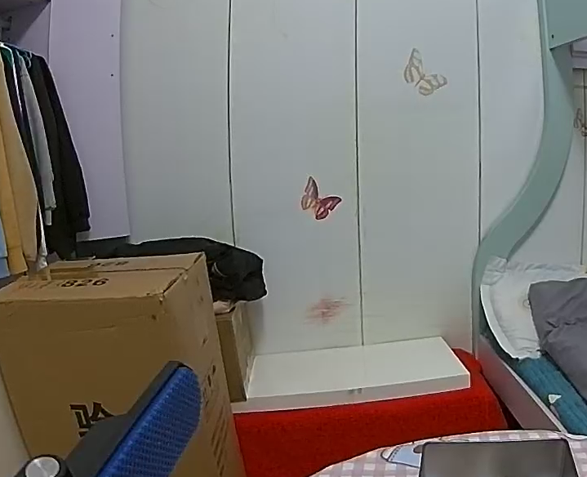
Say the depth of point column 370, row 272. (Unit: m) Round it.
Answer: Somewhere near 1.59 meters.
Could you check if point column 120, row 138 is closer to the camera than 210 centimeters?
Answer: yes
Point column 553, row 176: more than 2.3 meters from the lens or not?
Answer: no
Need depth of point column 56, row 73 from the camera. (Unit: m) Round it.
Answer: It's roughly 1.39 meters from the lens.
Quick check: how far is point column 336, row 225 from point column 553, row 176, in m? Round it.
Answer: It comes to 0.72 meters.
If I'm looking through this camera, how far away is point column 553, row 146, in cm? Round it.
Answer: The camera is 146 centimeters from point column 553, row 146.
